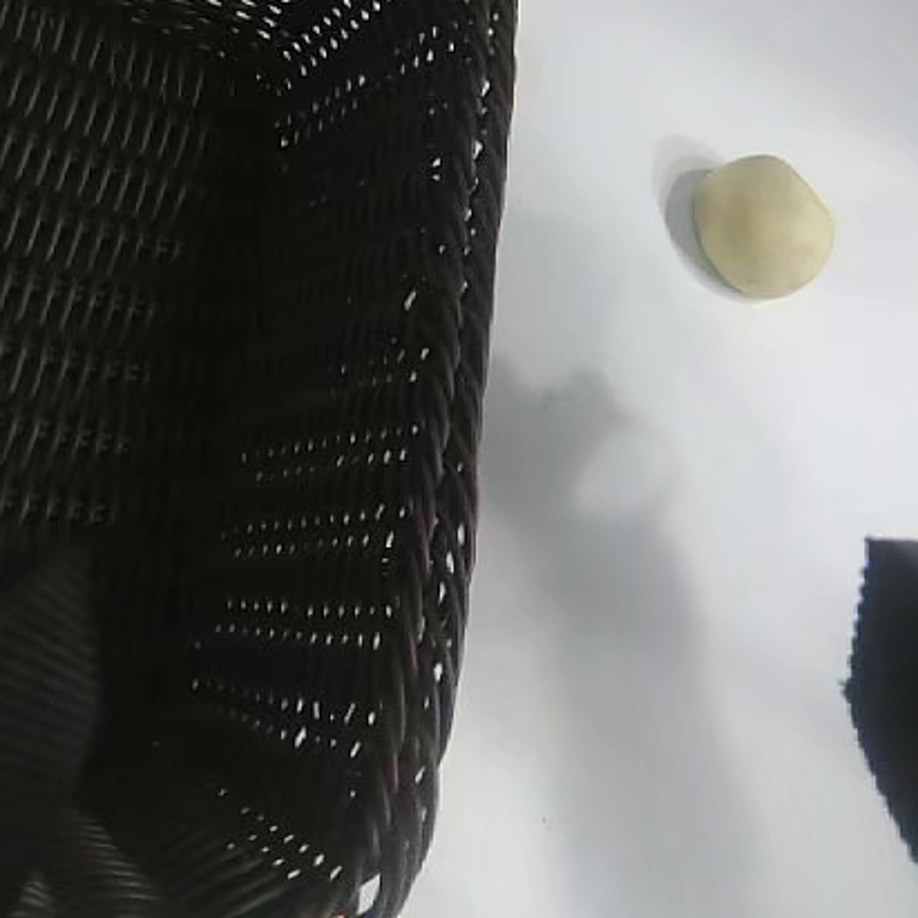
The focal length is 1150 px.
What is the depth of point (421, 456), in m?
0.307
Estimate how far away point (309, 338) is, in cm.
38.0
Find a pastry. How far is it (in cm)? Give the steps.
Pixel: (762, 226)
Opposite edges: (709, 175), (811, 277)
Size in pixels = sqrt((811 - 709)^2 + (277 - 175)^2) = 144 px
Actual size: about 7.8 cm
Distance = focal length * actual size / size in pixels = 1150 * 7.8 / 144 = 62.3 cm
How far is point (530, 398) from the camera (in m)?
0.525
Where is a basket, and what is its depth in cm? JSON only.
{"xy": [429, 519], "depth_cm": 29.8}
